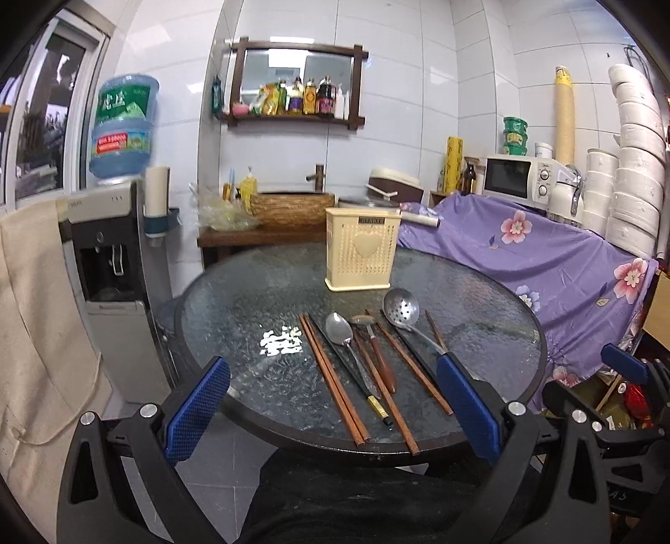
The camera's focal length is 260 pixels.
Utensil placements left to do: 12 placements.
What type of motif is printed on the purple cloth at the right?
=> Floral
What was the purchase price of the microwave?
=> The photo cannot show its price.
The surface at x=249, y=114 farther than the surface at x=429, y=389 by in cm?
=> Relative to the camera, the surface at x=249, y=114 is deeper than the surface at x=429, y=389 by 79.5 cm.
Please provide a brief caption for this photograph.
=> Utensils on a round glass table
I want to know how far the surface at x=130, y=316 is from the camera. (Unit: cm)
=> From where the picture was taken, the surface at x=130, y=316 is about 71.2 cm away.
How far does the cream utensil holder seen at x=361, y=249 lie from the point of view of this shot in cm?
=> The camera is separated from the cream utensil holder seen at x=361, y=249 by 50.2 cm.
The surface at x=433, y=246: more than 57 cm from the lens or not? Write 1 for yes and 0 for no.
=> 1
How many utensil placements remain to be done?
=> 12 placements
